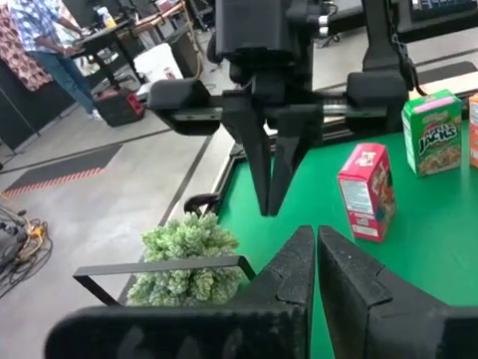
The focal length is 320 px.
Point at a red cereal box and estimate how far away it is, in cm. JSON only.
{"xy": [365, 182], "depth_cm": 38.8}
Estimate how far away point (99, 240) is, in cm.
225.0
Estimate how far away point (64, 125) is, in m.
4.793
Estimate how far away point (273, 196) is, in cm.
22.9
